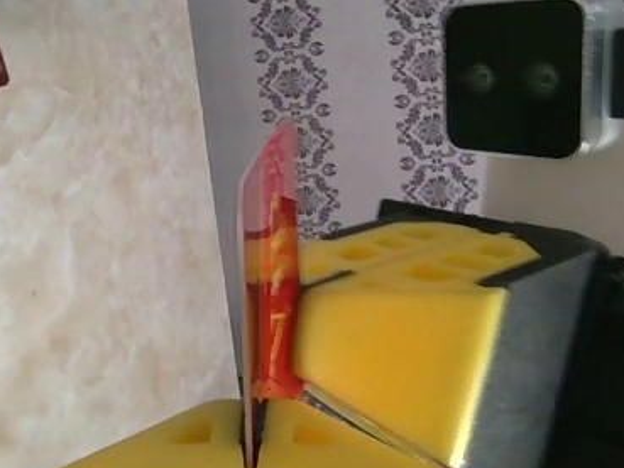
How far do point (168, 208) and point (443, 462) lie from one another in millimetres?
435

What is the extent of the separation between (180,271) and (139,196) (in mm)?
90

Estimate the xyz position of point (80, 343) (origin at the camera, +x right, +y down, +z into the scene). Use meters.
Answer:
(-0.141, 0.067, 0.398)

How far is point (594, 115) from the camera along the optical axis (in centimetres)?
17.0

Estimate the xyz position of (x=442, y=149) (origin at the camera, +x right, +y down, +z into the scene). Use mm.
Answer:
(123, -81, 644)

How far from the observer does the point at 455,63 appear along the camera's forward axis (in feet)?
0.621

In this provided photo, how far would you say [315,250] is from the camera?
5.86 inches

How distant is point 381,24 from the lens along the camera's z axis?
24.75 inches

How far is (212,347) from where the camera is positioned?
1.999 ft

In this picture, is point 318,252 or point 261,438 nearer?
point 261,438

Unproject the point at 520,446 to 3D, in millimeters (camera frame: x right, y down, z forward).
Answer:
(41, 43, 140)

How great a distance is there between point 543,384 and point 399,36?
53.2 centimetres

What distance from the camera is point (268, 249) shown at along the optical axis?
0.336ft

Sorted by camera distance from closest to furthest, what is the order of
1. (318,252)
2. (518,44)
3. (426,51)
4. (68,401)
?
(318,252) < (518,44) < (68,401) < (426,51)

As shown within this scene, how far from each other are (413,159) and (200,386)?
0.955 feet

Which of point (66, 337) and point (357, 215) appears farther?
point (357, 215)

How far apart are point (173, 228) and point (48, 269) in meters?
0.174

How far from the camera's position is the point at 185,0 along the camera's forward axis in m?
0.582

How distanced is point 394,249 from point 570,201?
0.210ft

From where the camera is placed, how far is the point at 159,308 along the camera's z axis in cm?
50.6

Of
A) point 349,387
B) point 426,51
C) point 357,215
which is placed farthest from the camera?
point 357,215

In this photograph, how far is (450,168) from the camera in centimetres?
64.7

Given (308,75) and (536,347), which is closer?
(536,347)
